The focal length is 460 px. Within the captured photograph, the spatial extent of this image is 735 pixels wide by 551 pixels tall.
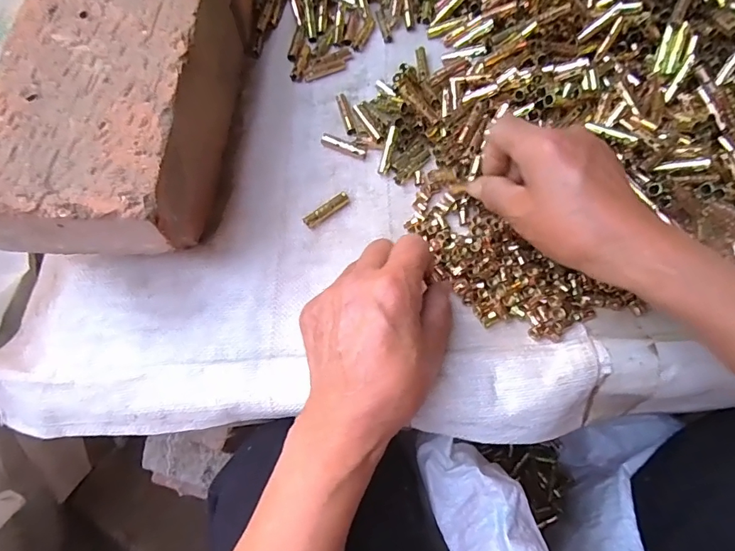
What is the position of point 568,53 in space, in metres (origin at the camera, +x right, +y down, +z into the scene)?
(0.171, -0.189, 0.385)

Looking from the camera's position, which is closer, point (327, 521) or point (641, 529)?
point (327, 521)

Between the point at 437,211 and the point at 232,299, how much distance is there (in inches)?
6.59

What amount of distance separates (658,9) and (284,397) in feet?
1.418

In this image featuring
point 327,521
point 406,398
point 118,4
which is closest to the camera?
point 327,521

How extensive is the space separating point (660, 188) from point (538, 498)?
44.3cm

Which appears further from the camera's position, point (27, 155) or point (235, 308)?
point (235, 308)

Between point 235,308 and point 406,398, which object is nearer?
point 406,398

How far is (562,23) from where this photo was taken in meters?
0.385

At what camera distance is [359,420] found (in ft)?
0.774

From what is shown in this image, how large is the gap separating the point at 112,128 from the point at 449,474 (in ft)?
1.050

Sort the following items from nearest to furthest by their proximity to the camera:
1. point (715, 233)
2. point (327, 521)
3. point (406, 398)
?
point (327, 521)
point (406, 398)
point (715, 233)

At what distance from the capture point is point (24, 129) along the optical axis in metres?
0.261

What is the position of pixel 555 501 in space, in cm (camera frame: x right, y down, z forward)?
(24.2, 29.1, 58.1)

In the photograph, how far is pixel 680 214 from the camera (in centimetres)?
34.5

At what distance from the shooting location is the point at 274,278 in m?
0.333

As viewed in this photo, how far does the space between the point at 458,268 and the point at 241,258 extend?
0.523 ft

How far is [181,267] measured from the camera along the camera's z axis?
1.127 ft

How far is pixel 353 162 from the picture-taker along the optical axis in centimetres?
38.1

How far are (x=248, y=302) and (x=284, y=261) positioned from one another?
4.0cm

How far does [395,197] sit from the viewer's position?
369 mm

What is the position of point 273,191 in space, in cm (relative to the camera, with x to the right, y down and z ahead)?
(-7.5, -6.7, 36.6)

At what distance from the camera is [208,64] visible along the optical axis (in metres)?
0.329
